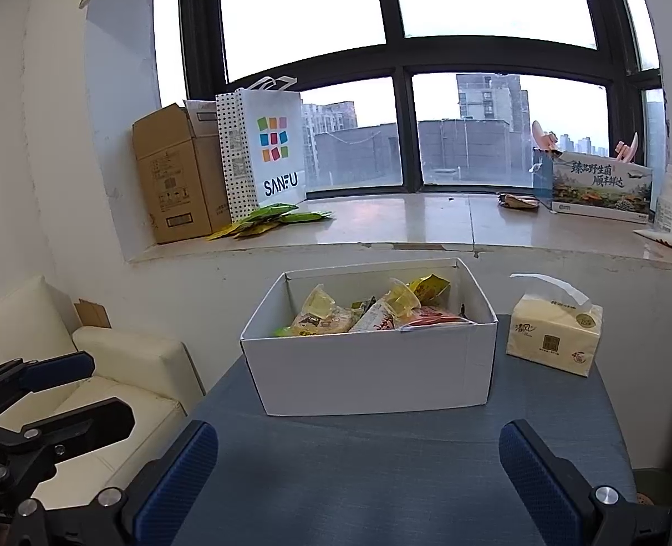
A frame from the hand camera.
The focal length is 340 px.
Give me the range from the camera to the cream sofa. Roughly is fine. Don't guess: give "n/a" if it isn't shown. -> It's 1.00 meters away.
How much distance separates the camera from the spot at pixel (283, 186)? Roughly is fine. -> Looks like 1.06 meters.
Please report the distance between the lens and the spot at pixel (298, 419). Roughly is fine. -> It's roughly 0.40 meters from the lens.
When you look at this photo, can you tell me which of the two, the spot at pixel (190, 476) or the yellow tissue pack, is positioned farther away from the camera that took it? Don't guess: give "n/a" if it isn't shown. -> The yellow tissue pack is more distant.
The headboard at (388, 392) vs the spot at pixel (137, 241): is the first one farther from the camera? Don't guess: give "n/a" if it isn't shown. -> n/a
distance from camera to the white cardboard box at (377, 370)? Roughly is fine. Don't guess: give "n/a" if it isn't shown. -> Roughly 0.36 meters.
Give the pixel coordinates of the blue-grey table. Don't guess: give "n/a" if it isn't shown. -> (372, 525)
